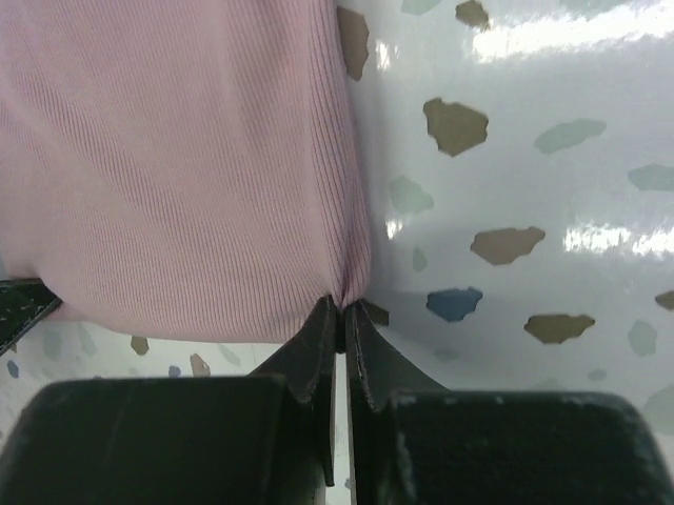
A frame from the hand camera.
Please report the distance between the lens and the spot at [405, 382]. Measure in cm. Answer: 7.8 centimeters
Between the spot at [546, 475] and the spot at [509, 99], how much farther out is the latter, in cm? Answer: 8.3 centimeters
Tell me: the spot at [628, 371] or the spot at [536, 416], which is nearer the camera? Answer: The spot at [536, 416]
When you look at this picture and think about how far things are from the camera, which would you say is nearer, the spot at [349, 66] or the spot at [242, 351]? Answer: The spot at [349, 66]
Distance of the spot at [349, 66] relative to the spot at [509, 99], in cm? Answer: 4.8 centimeters
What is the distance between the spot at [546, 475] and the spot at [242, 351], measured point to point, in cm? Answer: 17.0 centimeters
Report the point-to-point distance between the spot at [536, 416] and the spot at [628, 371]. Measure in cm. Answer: 11.8 centimeters
